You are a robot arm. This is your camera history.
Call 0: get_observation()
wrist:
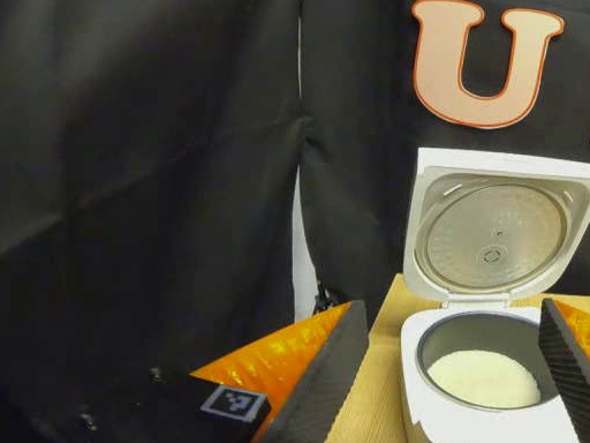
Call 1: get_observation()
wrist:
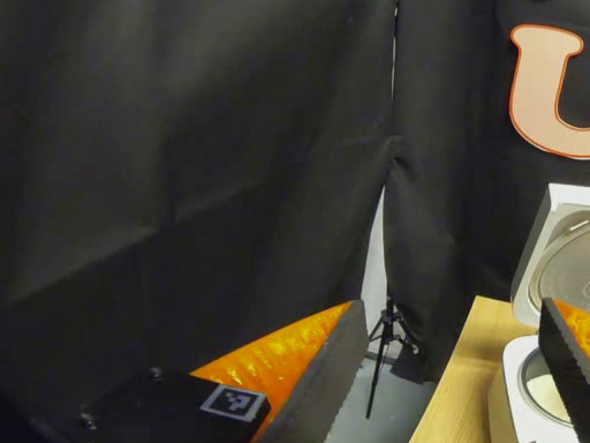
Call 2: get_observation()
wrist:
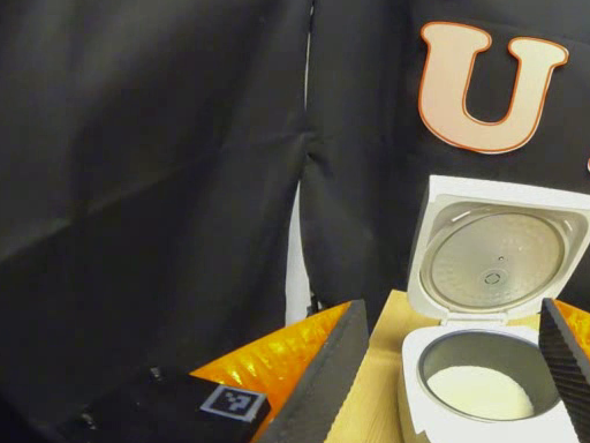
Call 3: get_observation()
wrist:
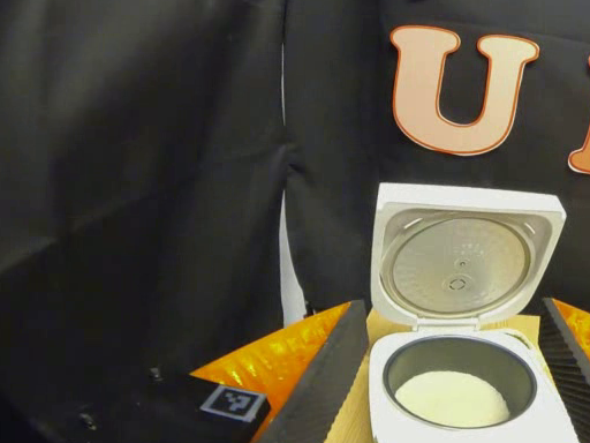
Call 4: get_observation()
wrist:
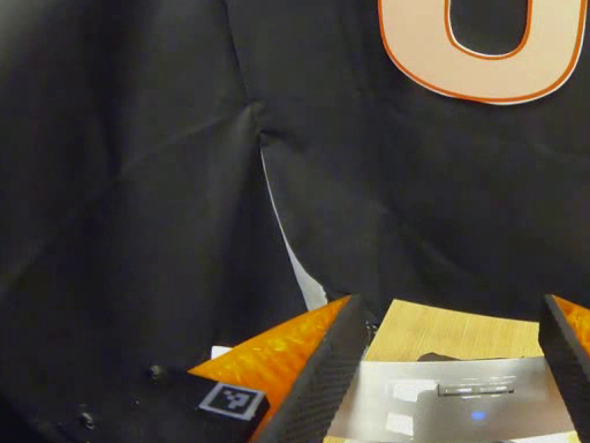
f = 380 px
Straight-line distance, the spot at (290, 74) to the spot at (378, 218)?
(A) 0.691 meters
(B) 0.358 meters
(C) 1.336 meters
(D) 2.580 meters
(B)
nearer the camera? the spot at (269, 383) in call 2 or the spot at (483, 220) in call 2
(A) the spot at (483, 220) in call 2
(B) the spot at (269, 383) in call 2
(B)
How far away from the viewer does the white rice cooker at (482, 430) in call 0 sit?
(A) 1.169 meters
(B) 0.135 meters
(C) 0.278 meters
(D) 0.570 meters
(C)
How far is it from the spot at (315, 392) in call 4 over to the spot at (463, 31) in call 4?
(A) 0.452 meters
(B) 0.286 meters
(A)
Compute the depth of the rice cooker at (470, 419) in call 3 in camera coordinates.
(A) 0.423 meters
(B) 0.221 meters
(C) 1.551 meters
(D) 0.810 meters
(A)
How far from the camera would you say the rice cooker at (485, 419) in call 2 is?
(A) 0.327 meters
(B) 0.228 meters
(A)
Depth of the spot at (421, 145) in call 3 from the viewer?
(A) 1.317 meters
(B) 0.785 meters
(B)
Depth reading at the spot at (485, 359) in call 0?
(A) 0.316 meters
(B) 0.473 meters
(B)
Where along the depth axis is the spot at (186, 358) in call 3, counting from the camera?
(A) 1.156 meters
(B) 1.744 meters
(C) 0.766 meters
(C)
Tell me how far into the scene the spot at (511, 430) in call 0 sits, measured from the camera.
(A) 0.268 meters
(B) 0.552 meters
(A)
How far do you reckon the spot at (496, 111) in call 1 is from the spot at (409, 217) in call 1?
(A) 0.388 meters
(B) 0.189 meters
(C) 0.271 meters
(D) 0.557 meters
(A)
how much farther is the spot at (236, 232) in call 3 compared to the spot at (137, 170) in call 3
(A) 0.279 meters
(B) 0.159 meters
(A)
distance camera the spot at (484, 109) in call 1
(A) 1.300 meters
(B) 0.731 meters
(B)
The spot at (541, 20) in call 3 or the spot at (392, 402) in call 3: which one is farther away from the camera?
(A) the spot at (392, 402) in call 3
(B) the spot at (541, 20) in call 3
(B)
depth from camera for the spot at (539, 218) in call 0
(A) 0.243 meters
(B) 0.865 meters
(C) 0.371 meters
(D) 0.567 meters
(C)
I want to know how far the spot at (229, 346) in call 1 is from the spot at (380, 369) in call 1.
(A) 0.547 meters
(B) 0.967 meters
(B)
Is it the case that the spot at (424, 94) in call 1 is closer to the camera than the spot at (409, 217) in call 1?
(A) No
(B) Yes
(B)
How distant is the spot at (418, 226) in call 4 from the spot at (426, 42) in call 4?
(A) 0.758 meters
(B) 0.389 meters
(B)
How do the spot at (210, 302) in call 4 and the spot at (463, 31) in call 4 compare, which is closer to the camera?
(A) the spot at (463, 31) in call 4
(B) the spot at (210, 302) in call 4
(A)
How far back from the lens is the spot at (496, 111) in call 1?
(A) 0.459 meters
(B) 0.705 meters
(B)
